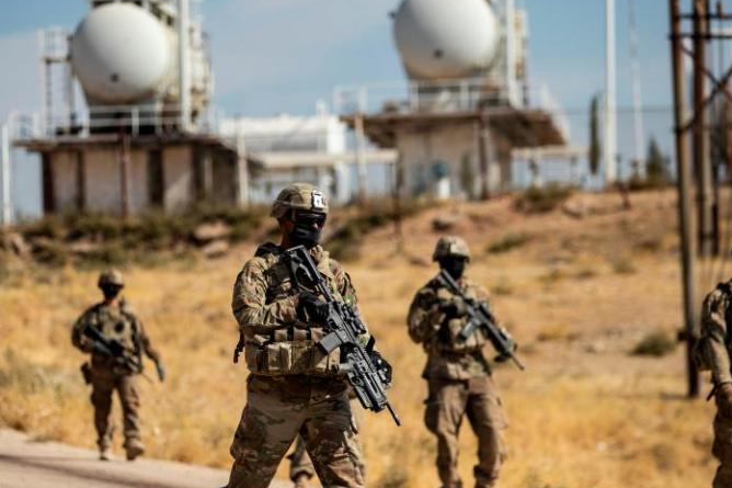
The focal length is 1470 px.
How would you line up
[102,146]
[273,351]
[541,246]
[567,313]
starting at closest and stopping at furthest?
1. [273,351]
2. [567,313]
3. [541,246]
4. [102,146]

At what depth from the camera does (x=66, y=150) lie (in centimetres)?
4783

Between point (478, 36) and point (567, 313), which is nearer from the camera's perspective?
point (567, 313)

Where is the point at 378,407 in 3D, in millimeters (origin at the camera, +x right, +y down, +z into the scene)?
(59, 766, 6881)

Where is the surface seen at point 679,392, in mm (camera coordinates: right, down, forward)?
(4847, 2287, 22811)

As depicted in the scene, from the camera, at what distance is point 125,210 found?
43.3m

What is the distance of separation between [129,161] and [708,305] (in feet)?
130

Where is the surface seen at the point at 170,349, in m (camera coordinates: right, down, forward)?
(-3.51, 1.89, 26.23)

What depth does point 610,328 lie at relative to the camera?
28.2 metres

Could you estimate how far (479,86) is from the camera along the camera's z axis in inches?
1916

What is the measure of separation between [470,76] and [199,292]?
62.3ft

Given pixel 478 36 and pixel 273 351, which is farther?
pixel 478 36

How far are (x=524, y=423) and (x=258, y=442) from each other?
42.6ft

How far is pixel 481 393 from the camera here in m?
11.6

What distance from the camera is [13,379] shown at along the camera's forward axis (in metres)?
20.1

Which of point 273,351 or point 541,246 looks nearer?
point 273,351

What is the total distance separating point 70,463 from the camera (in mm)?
14785

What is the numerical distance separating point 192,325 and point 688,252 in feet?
34.4

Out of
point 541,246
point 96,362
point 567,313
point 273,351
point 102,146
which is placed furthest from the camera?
point 102,146

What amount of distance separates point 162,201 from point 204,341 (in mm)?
21438

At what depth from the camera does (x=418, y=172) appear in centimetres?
4911

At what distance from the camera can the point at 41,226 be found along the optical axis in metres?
41.7

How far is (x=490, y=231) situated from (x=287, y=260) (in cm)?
3230
